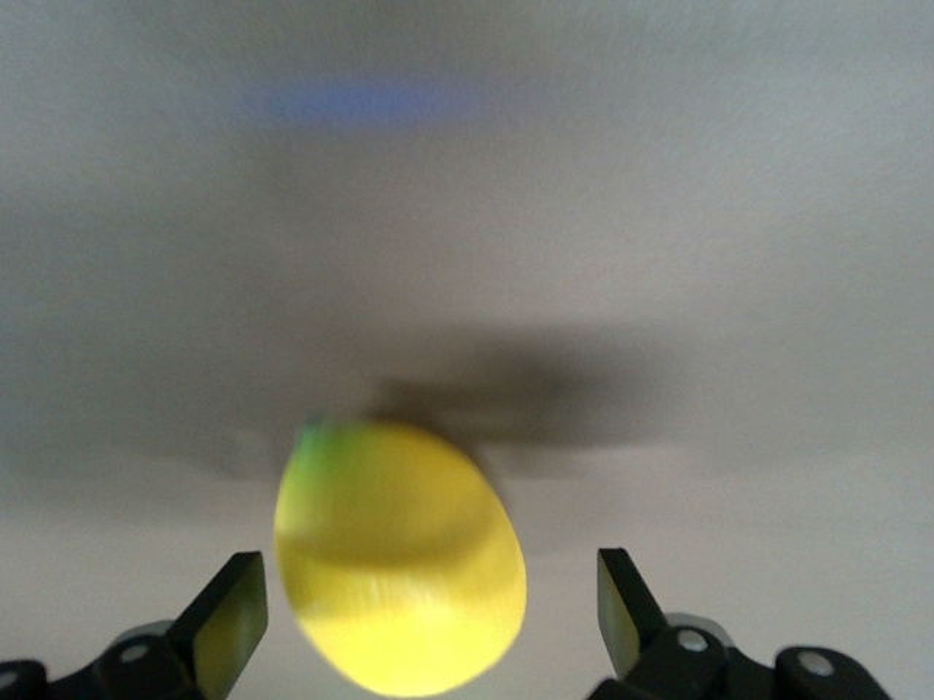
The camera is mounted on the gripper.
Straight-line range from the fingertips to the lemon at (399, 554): 27mm.
